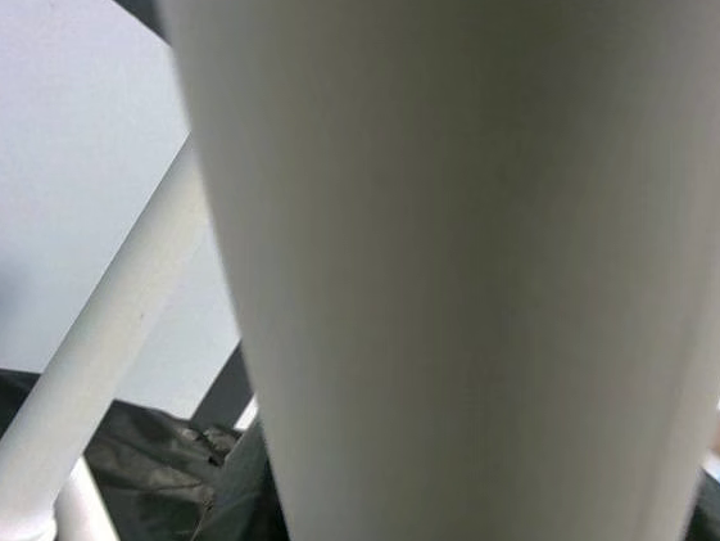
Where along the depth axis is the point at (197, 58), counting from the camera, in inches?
Approximately 2 in

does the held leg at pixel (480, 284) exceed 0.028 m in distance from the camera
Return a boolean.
True

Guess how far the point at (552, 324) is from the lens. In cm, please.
Approximately 4 cm

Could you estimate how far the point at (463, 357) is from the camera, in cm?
Approximately 4 cm

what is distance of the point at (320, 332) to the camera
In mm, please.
Approximately 49 mm

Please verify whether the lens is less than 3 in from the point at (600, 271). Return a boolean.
True

